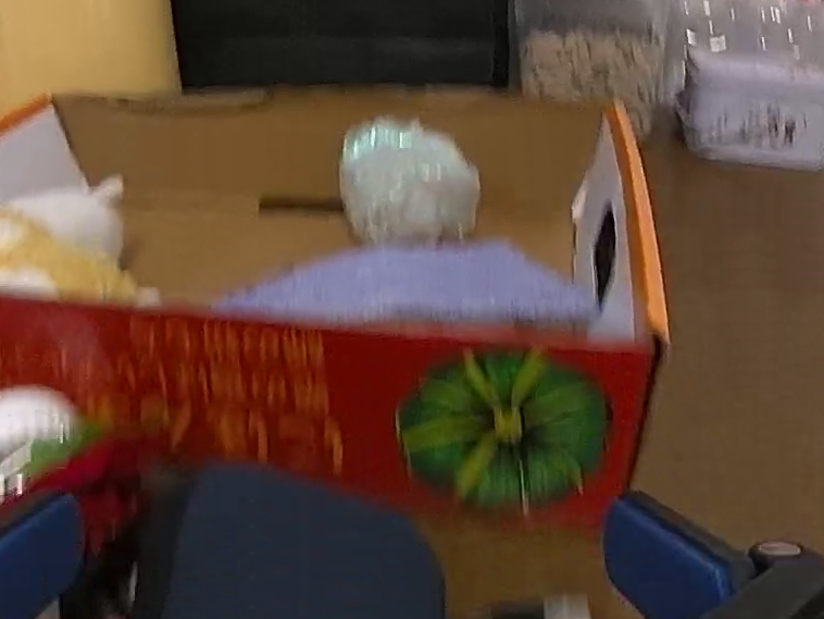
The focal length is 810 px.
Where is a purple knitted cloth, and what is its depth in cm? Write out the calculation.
Location: (388, 280)
Endpoints: (267, 280), (574, 283)
Span in the image = sqrt((574 - 267)^2 + (283 - 280)^2) = 307 px
Real span ≈ 12.9 cm
Depth = focal length * real span / span in the image = 810 * 12.9 / 307 = 34.0 cm
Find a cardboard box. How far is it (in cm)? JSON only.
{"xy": [232, 182], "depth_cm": 45.5}
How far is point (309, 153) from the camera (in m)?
0.434
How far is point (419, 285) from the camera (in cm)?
33.1
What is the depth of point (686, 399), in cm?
28.5
